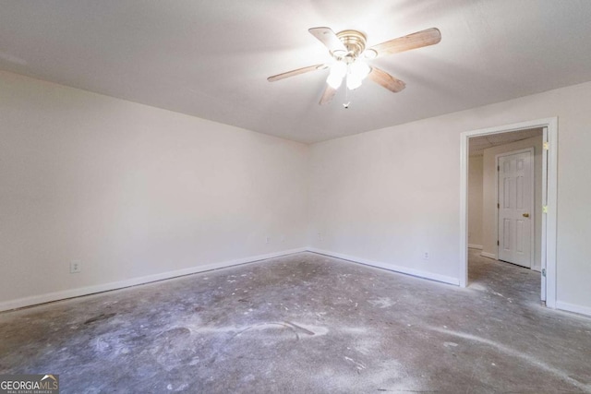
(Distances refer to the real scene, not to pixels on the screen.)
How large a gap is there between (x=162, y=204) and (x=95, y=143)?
41.9 inches

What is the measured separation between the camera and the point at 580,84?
2.59 meters

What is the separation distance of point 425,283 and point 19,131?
5109mm

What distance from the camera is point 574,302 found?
8.53 ft

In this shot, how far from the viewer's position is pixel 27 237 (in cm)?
264

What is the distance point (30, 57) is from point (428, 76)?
3.70 meters

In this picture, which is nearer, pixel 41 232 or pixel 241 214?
pixel 41 232

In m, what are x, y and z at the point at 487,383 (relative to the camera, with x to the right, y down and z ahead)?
(1.21, 1.18, 1.58)

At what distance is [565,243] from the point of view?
8.79 ft

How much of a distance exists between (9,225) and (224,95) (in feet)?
8.55

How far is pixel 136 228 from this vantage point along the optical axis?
3.32 meters

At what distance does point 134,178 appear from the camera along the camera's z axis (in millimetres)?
3311

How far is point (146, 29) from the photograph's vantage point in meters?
1.84

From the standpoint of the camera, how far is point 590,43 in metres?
1.92

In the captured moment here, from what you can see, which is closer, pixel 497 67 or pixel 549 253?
pixel 497 67

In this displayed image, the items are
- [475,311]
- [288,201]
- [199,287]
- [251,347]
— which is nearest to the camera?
[251,347]

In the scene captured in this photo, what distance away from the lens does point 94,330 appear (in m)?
2.17

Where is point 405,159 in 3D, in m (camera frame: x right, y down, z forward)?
(1.77, -0.61, 4.00)

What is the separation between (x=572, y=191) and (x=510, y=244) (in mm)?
2405

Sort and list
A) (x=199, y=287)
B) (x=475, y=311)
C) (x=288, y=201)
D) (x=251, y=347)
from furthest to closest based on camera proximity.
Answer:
(x=288, y=201)
(x=199, y=287)
(x=475, y=311)
(x=251, y=347)

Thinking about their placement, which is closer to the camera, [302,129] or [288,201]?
[302,129]

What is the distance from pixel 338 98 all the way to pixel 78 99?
10.0 feet

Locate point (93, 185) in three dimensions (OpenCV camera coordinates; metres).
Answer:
(-2.44, -0.15, 3.03)
